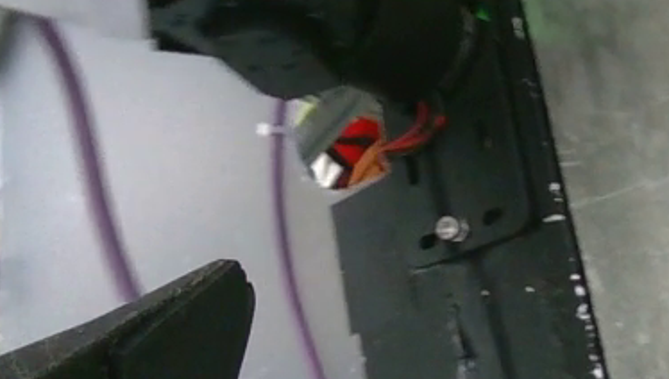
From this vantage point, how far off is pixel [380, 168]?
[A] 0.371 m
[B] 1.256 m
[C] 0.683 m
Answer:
A
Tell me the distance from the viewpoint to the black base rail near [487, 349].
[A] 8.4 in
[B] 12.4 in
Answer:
B
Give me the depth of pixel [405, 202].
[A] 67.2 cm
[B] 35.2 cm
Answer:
B
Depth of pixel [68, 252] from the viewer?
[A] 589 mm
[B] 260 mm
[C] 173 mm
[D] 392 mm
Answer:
A
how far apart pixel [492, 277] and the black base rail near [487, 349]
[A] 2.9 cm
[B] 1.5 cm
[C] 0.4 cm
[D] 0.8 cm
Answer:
A
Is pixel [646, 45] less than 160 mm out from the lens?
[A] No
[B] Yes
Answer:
A
